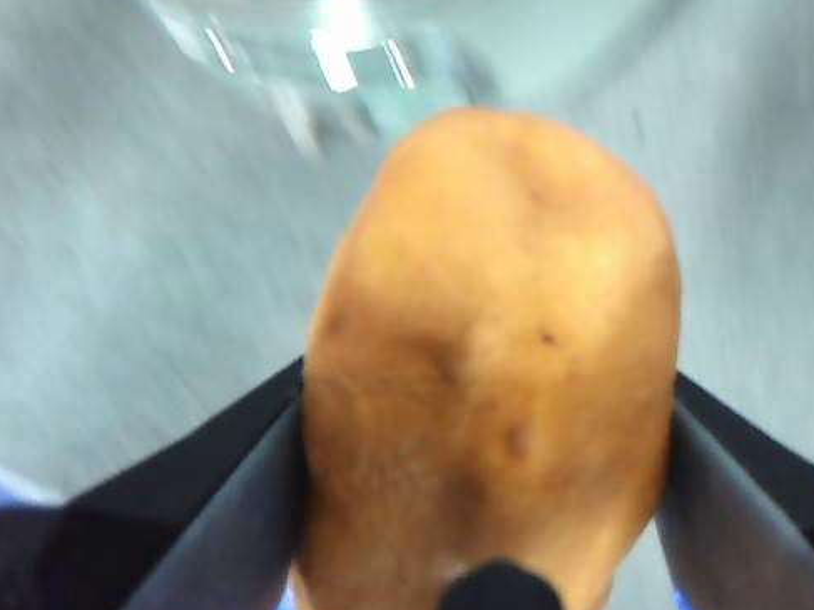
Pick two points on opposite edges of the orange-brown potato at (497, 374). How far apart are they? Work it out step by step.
Real size: about 5.0 cm
Edge pixels: (304, 361), (673, 386)
Apparent size = sqrt((673 - 304)^2 + (386 - 361)^2) = 370 px
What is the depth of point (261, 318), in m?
0.366
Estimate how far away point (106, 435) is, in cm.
37.8
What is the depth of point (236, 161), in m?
0.376
